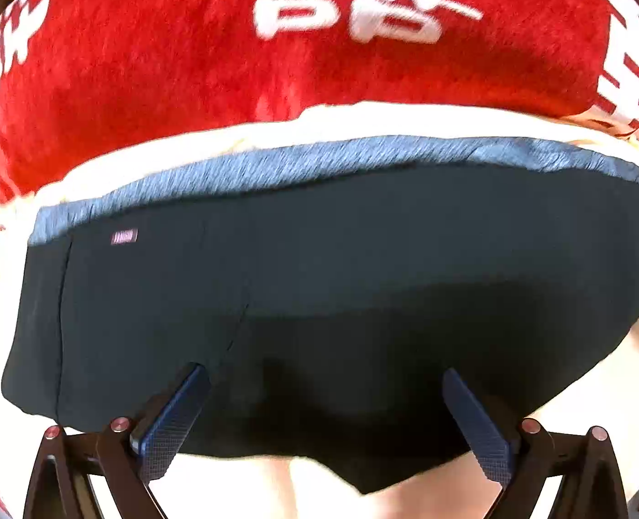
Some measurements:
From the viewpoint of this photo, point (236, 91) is 0.188 m away.
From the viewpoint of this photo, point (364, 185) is 0.176 m away.
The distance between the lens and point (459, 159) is 0.179 m.
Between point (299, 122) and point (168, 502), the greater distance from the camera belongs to point (299, 122).
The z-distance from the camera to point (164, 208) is 0.176 m.
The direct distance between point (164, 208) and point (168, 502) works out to 0.202 m.
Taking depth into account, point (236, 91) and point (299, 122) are 0.058 m apart.
